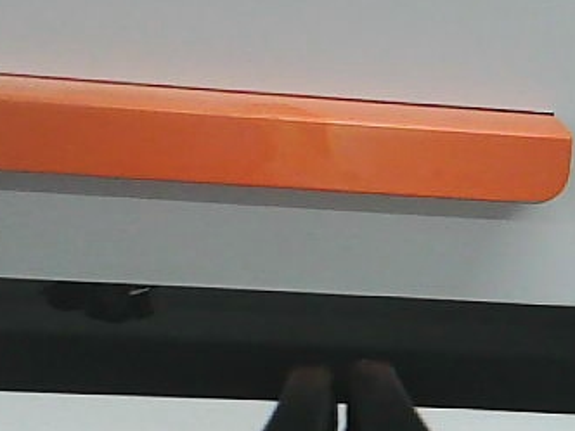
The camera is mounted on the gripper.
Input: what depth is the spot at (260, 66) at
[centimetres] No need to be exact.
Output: Approximately 25 centimetres.
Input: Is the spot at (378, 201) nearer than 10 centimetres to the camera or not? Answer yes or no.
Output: No.
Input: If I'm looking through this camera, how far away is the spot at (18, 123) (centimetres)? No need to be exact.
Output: Approximately 23 centimetres.
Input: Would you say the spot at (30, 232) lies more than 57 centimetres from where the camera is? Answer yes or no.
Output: No.
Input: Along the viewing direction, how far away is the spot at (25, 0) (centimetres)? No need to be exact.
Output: Approximately 24 centimetres.
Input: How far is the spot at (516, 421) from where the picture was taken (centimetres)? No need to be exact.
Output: Approximately 28 centimetres.
